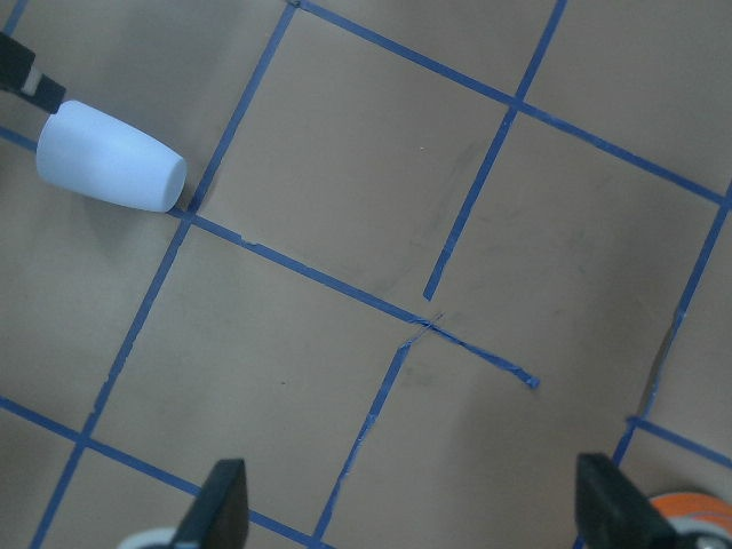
Give an estimate of the distance between the spot at (80,466) and the spot at (213,89). (in cm) Tell me briefly. Best guess: 38.8 cm.
Estimate the distance from the camera to the spot at (80,466). (in cm) Tell me briefly. Looks like 51.0 cm.
I want to know how far the spot at (708,518) is from the camera. (in cm) Answer in a sentence. It's roughly 49.1 cm from the lens.
From where this photo was taken, how far away is the spot at (156,222) in cm? Answer in a sentence. It's about 51.7 cm away.
